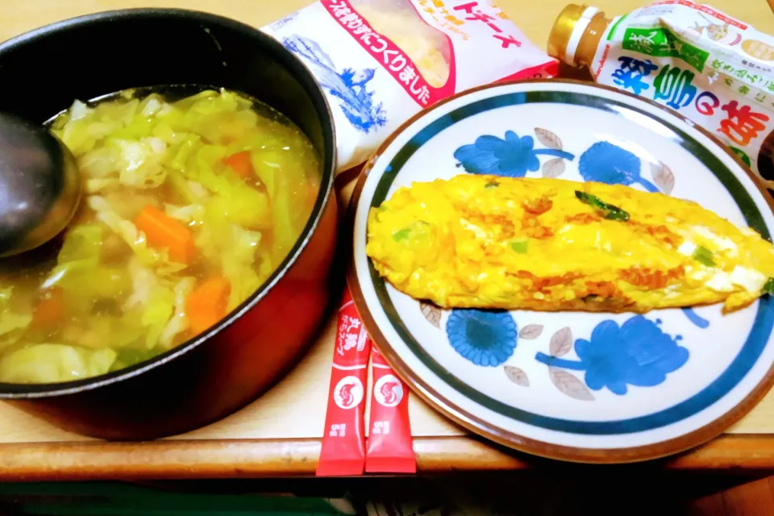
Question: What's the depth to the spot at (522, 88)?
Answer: It's roughly 20.5 inches from the lens.

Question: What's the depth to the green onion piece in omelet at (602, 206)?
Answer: It's roughly 18.7 inches from the lens.

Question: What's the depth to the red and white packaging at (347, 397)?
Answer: It's roughly 16.7 inches from the lens.

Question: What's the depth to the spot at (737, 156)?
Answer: It's roughly 19.5 inches from the lens.

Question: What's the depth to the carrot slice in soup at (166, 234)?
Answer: It's roughly 17.3 inches from the lens.

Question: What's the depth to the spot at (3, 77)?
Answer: It's roughly 17.1 inches from the lens.

